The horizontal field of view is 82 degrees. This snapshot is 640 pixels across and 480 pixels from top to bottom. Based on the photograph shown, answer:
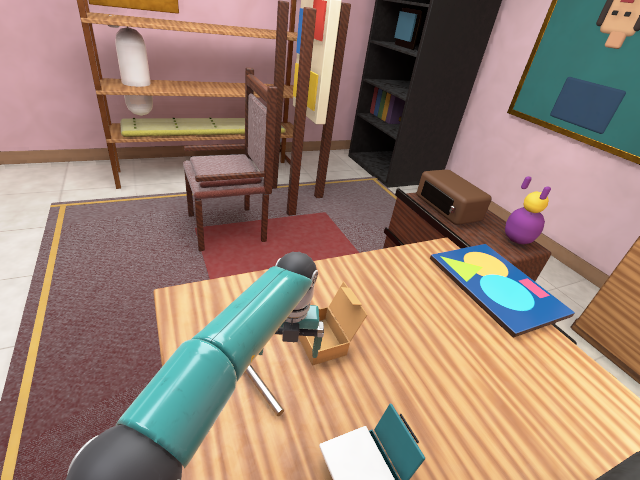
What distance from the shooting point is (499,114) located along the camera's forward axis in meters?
3.705

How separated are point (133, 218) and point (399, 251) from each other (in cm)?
234.7

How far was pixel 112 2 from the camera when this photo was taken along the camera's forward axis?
10.462 ft

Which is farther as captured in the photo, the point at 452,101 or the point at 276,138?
the point at 452,101

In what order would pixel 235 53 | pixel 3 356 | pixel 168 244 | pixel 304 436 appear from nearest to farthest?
pixel 304 436
pixel 3 356
pixel 168 244
pixel 235 53

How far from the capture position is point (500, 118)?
370.1 centimetres

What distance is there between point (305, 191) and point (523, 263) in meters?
2.220

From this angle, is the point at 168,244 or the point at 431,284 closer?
the point at 431,284

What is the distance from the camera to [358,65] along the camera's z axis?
4449mm

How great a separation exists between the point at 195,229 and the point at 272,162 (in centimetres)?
91.9

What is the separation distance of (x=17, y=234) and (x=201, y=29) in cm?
211.4

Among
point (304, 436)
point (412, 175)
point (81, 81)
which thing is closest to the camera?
point (304, 436)

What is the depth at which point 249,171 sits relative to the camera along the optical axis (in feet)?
9.050

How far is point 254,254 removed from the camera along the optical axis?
2820mm

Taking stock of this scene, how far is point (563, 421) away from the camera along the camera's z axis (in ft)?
3.473

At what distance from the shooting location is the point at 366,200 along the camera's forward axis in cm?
381.7

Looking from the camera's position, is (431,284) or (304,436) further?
(431,284)

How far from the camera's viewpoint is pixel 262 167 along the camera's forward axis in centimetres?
269.8

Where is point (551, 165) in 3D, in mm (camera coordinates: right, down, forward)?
(2088, -672, 3302)

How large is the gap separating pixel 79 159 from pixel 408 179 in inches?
139.17

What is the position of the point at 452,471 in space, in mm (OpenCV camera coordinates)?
(328, 573, 906)

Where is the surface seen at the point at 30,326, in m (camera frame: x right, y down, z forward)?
(-1.615, 0.483, 2.042)

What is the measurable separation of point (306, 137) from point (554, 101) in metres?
2.690
